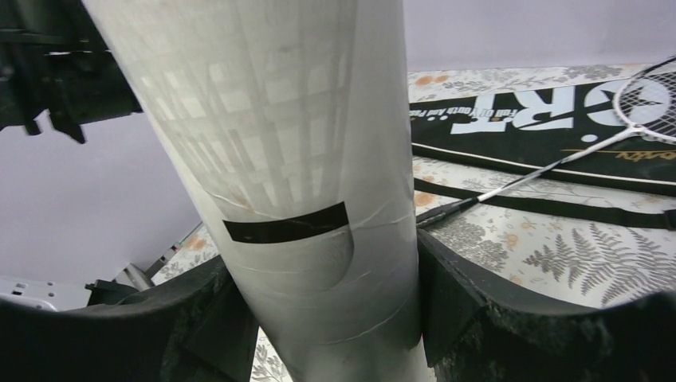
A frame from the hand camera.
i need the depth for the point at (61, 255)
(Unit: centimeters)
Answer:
approximately 65.3 centimeters
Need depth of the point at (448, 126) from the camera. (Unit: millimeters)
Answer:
approximately 591 millimeters
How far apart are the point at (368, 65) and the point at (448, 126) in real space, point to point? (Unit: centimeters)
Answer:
approximately 56.7 centimeters
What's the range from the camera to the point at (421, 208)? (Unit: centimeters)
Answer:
approximately 51.0 centimeters
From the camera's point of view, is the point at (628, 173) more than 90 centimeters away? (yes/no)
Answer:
no
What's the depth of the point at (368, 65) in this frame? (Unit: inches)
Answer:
approximately 2.4 inches
